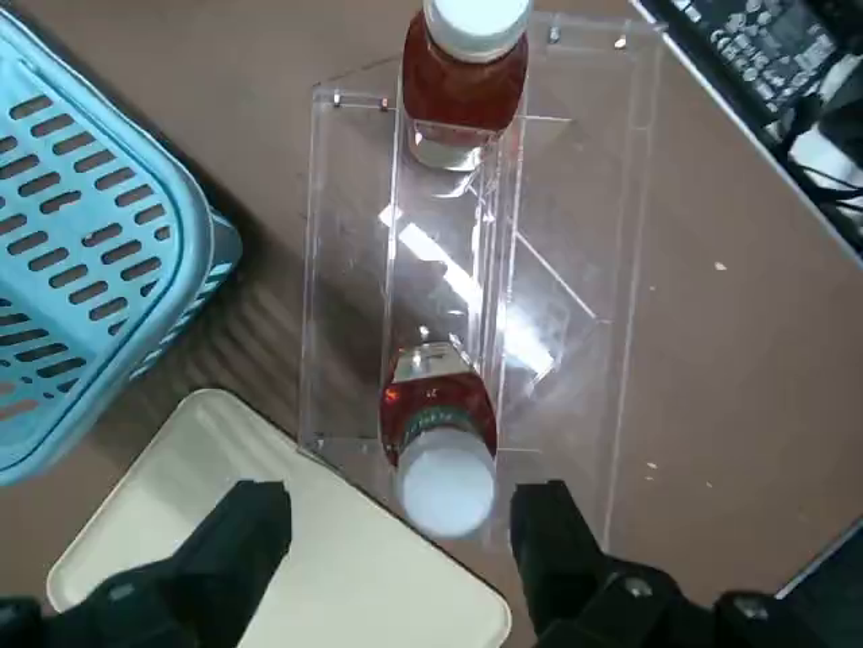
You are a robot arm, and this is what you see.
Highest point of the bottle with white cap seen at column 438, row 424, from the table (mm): 279
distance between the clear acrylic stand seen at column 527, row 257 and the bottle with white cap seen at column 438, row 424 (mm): 278
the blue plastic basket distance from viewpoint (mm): 454
